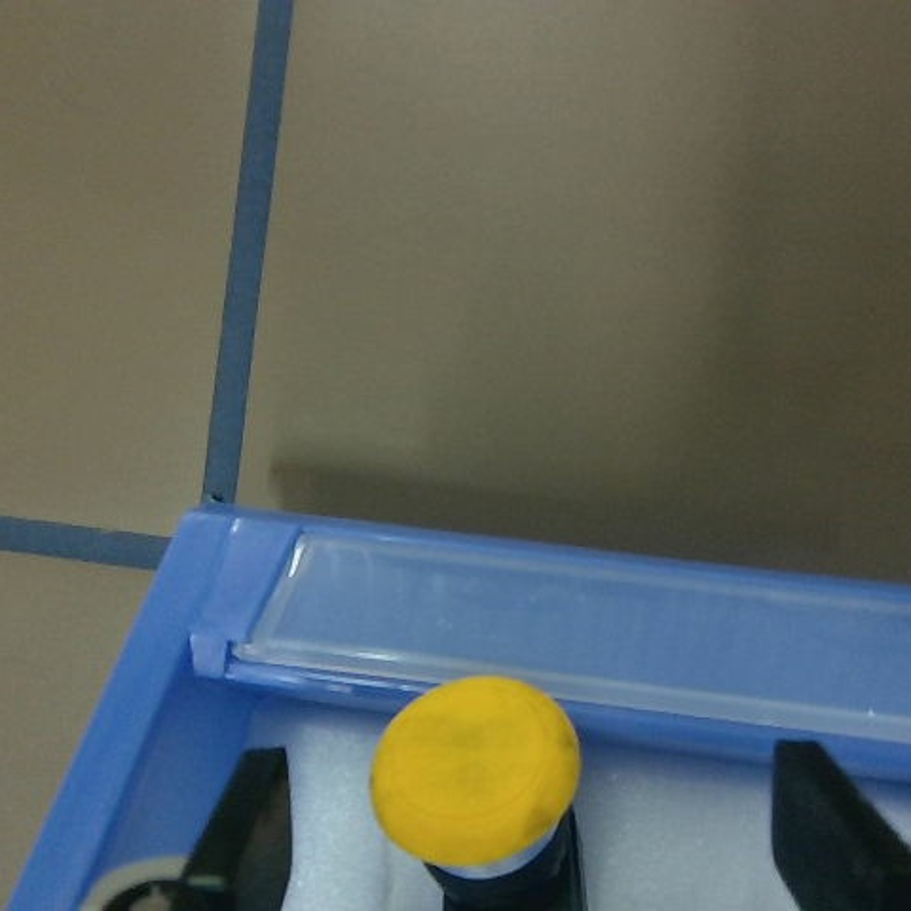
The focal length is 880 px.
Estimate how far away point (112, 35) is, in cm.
24.4
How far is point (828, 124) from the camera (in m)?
0.230
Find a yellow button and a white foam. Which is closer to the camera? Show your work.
Yellow button: pixel (475, 769), depth ≈ 15.1 cm
White foam: pixel (672, 826), depth ≈ 22.1 cm
Compare the depths: 15.1 < 22.1
Closer: yellow button
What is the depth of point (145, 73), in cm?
24.4
